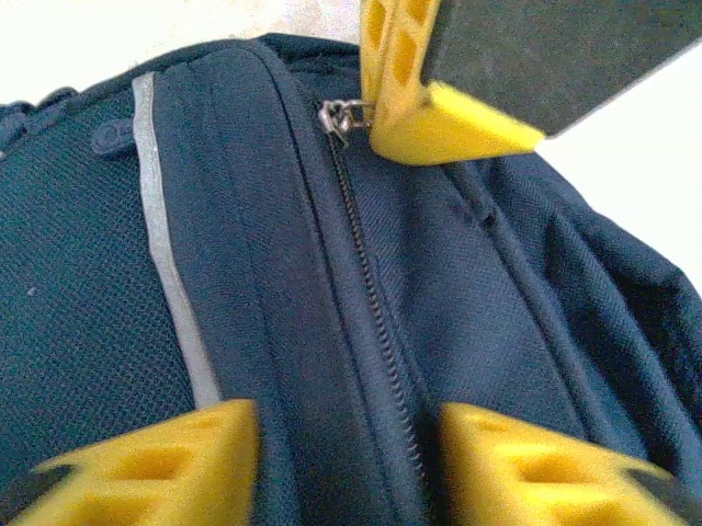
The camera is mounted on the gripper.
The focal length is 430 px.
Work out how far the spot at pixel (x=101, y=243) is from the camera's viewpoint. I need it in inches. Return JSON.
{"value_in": 5.1}

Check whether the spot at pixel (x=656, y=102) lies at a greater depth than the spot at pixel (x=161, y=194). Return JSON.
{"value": true}

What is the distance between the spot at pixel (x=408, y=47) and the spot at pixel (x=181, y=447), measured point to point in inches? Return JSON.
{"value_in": 3.4}

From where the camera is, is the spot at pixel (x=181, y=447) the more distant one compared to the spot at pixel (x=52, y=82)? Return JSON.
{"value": false}

